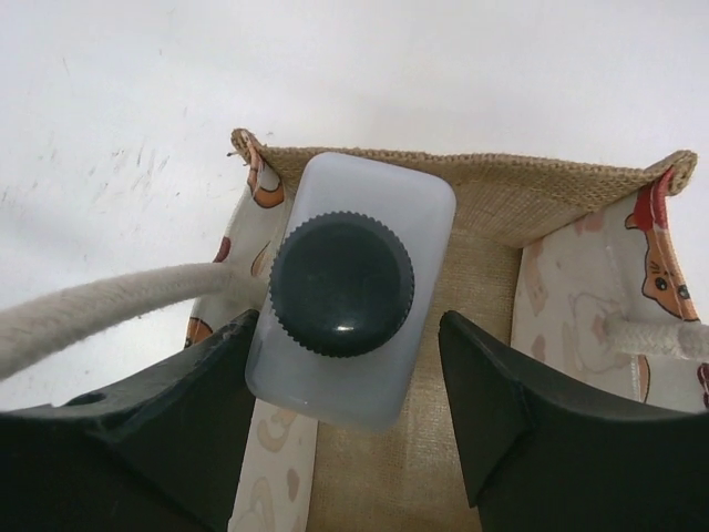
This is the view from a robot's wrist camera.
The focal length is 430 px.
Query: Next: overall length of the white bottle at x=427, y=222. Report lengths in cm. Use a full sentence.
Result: The longest visible dimension of the white bottle at x=427, y=222 is 7.3 cm.
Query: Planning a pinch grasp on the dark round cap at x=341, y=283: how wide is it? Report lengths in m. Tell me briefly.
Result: The dark round cap at x=341, y=283 is roughly 0.034 m across.
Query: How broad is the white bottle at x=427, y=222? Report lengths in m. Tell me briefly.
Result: In reality, the white bottle at x=427, y=222 is 0.042 m wide.
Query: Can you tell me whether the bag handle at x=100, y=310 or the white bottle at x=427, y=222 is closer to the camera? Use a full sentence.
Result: Weighing the bag handle at x=100, y=310 against the white bottle at x=427, y=222 for camera distance, the nearer is the bag handle.
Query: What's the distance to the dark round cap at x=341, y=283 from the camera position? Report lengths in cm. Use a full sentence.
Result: Relative to the camera, the dark round cap at x=341, y=283 sits at a depth of 10.2 cm.
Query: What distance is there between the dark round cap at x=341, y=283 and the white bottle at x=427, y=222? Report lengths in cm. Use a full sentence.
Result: The white bottle at x=427, y=222 lies at a distance from the dark round cap at x=341, y=283 of about 3.1 cm.
